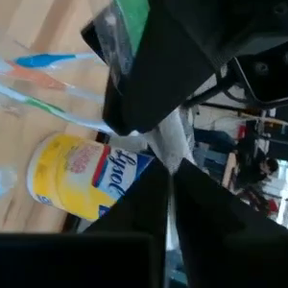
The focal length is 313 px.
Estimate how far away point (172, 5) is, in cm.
10.2
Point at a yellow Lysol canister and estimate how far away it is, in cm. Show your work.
Pixel: (84, 176)
Endpoints: (75, 215), (96, 142)
Apparent size = sqrt((96 - 75)^2 + (215 - 142)^2) = 76 px
True size ≈ 9.8 cm
Depth = focal length * true size / apparent size = 313 * 9.8 / 76 = 40.4 cm
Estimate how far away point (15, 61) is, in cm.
28.3
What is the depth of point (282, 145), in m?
3.463
